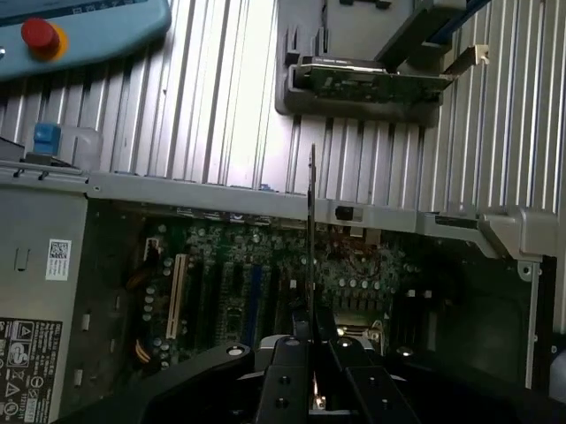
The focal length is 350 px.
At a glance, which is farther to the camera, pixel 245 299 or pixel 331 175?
pixel 331 175

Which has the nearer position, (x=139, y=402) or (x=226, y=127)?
(x=139, y=402)

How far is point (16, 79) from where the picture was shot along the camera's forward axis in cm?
36.9

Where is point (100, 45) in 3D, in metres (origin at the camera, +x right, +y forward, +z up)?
(-0.185, 0.350, 0.174)

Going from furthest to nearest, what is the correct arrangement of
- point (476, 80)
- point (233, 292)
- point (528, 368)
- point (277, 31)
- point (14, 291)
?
point (476, 80), point (277, 31), point (233, 292), point (528, 368), point (14, 291)

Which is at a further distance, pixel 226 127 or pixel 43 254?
pixel 226 127

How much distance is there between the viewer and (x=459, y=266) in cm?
36.3

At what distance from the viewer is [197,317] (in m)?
0.367

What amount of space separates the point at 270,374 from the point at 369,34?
43.9cm

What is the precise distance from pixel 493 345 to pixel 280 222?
21.4 centimetres

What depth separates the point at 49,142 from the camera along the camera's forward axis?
22.5 centimetres

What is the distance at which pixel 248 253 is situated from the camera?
38.0 centimetres

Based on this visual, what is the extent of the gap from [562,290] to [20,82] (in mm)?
687

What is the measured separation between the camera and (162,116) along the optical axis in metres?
0.388

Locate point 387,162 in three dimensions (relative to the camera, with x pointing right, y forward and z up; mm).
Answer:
(129, 425, 65)

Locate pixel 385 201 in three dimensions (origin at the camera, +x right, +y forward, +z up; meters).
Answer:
(0.124, 0.421, 0.017)

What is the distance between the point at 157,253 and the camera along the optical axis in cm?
32.2

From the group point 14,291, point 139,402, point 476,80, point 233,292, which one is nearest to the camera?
point 139,402

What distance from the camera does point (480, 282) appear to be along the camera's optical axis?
327 mm

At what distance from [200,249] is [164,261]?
3.9 cm

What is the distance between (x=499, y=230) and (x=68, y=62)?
424mm

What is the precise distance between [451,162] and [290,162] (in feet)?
0.673

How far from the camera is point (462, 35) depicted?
0.450 m
